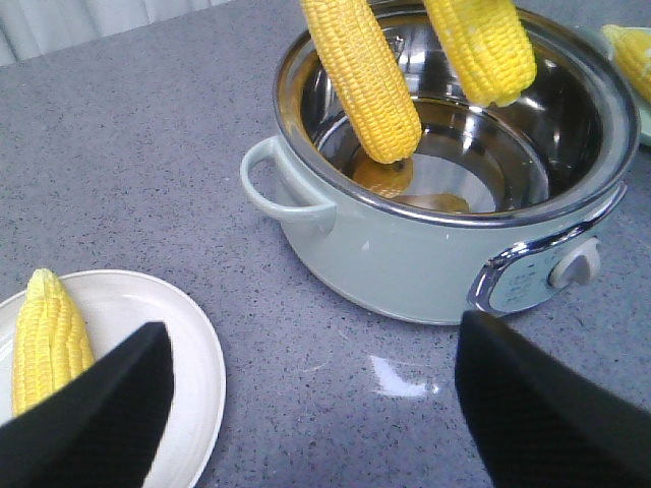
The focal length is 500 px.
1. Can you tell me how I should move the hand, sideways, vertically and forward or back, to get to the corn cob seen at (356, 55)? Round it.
You'd move 1 in to the right, 2 in up and 11 in forward.
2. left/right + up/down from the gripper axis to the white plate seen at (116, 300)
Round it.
To line the gripper up with the white plate seen at (116, 300) in its own frame, it should move 6 in to the left and 5 in down.
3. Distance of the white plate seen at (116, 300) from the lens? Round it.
It's roughly 15 in from the lens.
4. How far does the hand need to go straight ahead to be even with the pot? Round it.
Roughly 6 in ahead of the tips.
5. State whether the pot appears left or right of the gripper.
Should be right.
